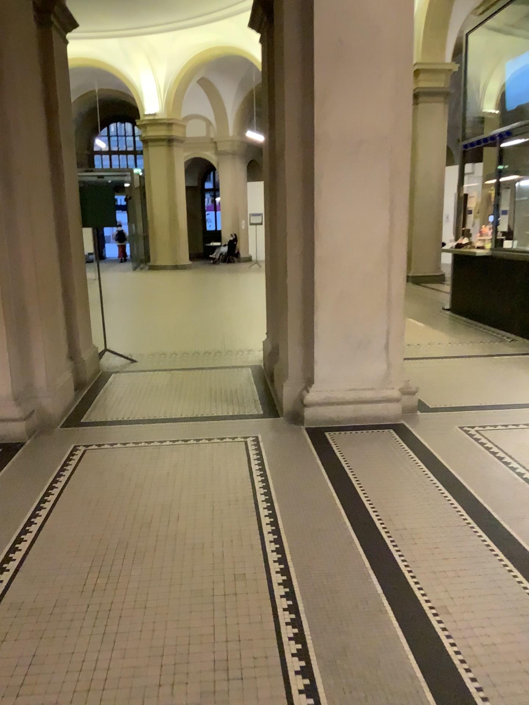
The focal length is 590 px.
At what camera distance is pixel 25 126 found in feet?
13.1

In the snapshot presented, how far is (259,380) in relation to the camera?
16.4ft

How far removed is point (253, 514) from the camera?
9.48 feet

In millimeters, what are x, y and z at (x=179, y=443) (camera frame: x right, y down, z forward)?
(-554, 649, 3857)

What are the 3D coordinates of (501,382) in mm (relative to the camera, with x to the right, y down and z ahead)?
(2008, 321, 4945)

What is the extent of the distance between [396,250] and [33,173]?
2.61 meters

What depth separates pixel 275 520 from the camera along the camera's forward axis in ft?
9.27

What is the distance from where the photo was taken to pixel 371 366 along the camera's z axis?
4.25m

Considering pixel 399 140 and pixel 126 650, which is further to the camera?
pixel 399 140

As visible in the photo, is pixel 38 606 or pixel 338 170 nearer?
pixel 38 606

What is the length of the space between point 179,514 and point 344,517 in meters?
0.81

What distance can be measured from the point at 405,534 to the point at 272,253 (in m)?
2.69

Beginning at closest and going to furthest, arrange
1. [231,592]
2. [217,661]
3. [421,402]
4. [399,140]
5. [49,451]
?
[217,661]
[231,592]
[49,451]
[399,140]
[421,402]

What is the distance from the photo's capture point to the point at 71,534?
2738 mm

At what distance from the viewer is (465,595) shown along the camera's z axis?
7.31 ft

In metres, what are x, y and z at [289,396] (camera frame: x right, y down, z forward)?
(0.19, 0.38, 4.33)

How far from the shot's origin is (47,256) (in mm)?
4395

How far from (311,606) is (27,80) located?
3805 mm

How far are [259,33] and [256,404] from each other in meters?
2.85

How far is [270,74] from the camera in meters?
4.35

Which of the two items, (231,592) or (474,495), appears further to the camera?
(474,495)

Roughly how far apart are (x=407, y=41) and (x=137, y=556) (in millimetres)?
3554

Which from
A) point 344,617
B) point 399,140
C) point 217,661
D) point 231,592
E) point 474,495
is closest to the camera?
point 217,661
